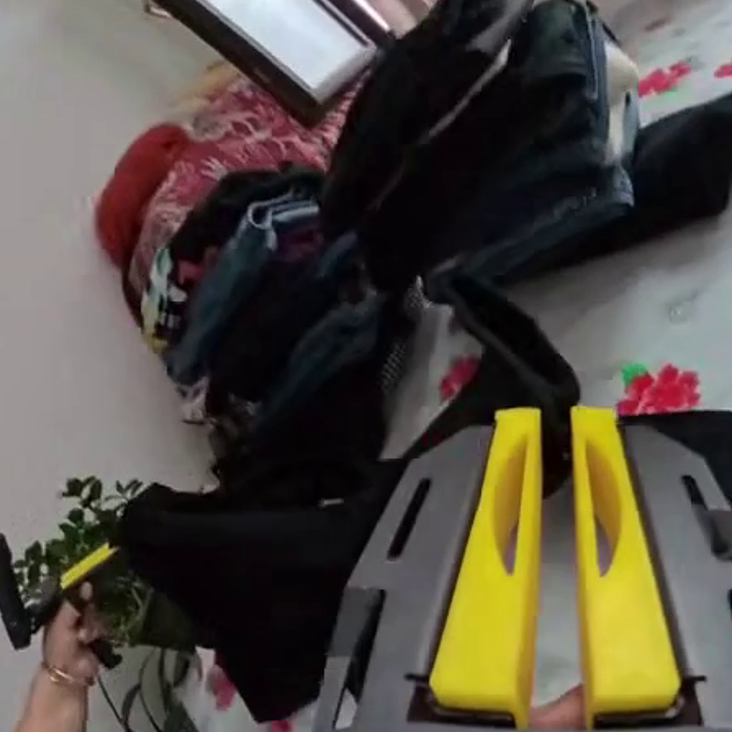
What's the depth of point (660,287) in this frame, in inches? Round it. 18
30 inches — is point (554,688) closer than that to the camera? yes
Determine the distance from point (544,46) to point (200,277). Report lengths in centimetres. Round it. 67
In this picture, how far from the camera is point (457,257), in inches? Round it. 27
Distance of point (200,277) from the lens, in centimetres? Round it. 85
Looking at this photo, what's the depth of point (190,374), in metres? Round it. 0.97
